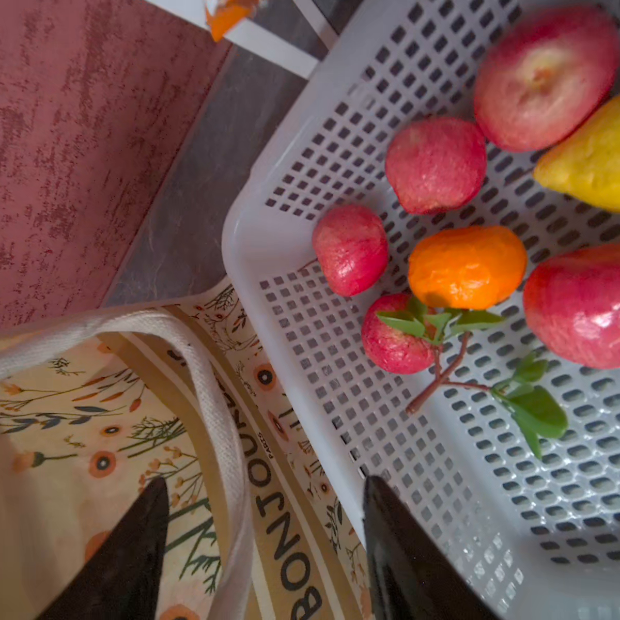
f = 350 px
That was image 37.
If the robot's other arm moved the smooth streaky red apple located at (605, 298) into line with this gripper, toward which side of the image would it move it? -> Left
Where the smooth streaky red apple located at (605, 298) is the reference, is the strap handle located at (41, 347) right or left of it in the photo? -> Left
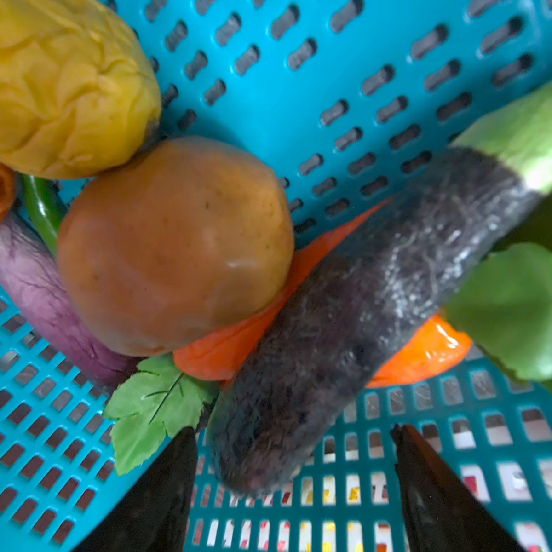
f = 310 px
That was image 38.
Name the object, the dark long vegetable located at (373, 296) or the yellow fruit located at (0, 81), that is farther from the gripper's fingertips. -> The yellow fruit
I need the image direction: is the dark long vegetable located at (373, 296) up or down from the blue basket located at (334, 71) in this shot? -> Down
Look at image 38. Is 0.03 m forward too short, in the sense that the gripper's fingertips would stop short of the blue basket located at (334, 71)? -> Yes
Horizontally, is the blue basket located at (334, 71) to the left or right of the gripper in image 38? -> Right
